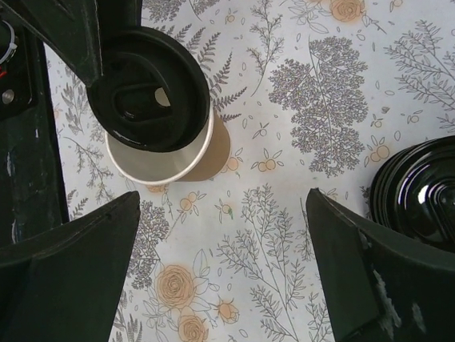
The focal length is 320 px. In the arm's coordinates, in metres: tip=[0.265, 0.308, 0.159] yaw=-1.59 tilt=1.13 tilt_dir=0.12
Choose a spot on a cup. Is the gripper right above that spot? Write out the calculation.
Cup: at (201, 159)
Spot straight below the gripper: (270, 215)
Gap right in the image ≈ -0.036 m
Gap up in the image ≈ 0.036 m
Image right, in the arm's axes = (cos(yaw), sin(yaw)) = (cos(-1.59), sin(-1.59)) = (-0.019, -1.000)
Image up, in the arm's axes = (-sin(yaw), cos(yaw)) = (1.000, -0.019)
Move = gap right * image right + gap up * image up = -0.036 * (-0.019, -1.000) + 0.036 * (1.000, -0.019) = (0.037, 0.035) m
Target = tip + move = (0.265, 0.308) + (0.037, 0.035) = (0.302, 0.343) m
Length of the move = sqrt(0.037^2 + 0.035^2) = 0.051 m
Lined up (within 0.02 m)? 0.051 >= 0.02, so no
